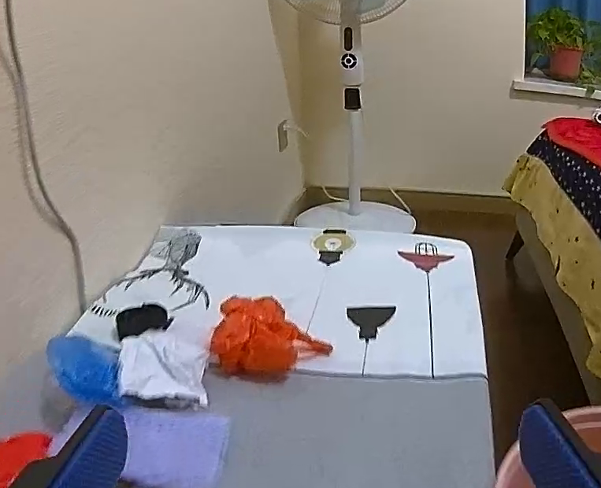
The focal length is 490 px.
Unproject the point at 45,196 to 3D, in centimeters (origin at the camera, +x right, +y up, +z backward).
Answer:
(-29.0, 5.8, -49.6)

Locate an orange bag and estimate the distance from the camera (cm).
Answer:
(261, 347), 43.9 cm

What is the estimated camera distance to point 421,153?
5.448 ft

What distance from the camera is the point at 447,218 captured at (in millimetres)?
1657

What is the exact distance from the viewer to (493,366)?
38.22 inches

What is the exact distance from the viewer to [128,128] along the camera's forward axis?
662mm

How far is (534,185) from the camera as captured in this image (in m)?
1.092

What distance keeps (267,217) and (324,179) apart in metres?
0.481

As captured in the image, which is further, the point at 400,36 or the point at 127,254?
the point at 400,36

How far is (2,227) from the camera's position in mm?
435

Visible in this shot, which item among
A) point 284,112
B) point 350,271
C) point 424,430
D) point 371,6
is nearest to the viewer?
point 424,430

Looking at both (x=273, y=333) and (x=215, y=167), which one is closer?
(x=273, y=333)

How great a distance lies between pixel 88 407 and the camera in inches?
14.90

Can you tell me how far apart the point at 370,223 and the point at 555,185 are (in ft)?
2.242

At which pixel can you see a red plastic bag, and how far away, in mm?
(15,455), 321 mm

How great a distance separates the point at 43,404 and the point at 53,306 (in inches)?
5.55

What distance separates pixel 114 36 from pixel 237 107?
51.2cm

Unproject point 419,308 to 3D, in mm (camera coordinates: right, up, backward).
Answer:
(136, -74, -539)

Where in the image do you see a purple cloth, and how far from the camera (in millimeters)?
(172, 452), 348 millimeters

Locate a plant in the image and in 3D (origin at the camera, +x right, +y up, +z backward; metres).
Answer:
(565, 42), at (0.994, 0.786, -1.530)

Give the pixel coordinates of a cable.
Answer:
(30, 138)

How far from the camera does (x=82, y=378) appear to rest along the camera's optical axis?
0.372 m

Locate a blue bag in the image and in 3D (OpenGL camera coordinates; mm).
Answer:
(83, 366), at (-191, -104, -384)
